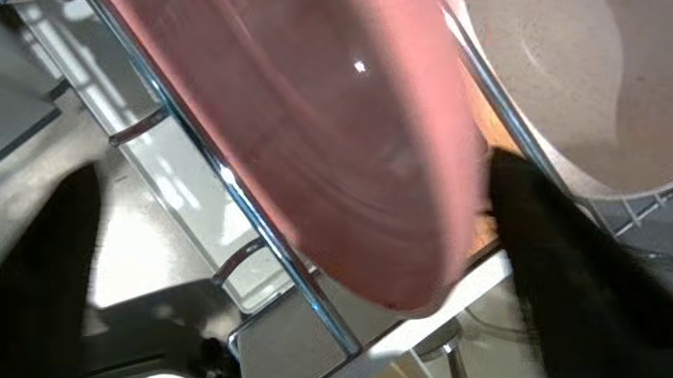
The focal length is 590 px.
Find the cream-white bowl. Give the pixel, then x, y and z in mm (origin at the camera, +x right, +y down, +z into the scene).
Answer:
[618,44], at (97, -51, 223)

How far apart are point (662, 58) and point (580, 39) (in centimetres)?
2.8

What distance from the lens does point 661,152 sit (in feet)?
0.728

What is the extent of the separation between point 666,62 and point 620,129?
0.029 metres

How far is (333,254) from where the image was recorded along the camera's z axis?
0.669 ft

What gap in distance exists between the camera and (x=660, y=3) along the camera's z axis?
20.2cm

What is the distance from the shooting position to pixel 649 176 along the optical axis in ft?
0.739

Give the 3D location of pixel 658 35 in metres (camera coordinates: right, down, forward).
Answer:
(0.104, -0.050, 0.210)

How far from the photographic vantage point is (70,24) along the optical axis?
589mm

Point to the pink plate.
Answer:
(271, 71)

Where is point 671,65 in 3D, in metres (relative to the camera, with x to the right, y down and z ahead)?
(0.109, -0.040, 0.212)

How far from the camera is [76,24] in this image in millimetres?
591

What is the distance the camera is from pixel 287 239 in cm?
21.8

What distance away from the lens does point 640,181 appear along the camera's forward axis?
8.98 inches

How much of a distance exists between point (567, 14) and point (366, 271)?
0.402 ft
